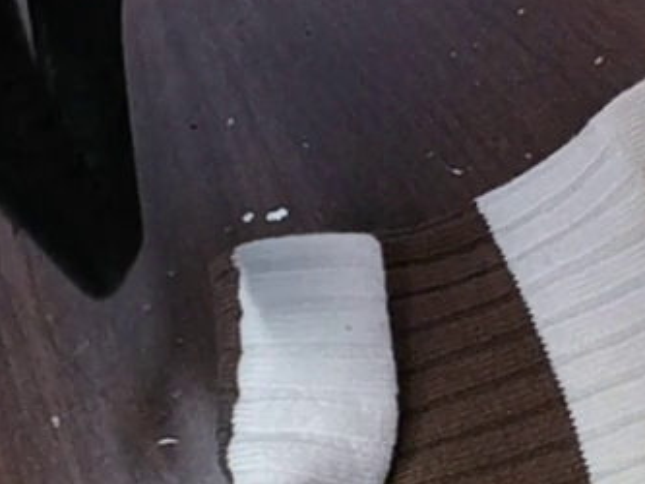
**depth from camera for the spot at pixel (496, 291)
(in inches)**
4.1 in

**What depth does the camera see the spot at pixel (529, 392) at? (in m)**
0.093 m

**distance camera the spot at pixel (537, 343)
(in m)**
0.096 m

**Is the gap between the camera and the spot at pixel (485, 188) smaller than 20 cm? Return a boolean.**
true

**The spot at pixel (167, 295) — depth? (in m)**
0.140 m

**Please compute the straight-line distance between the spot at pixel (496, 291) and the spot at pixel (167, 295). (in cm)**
7.1 cm

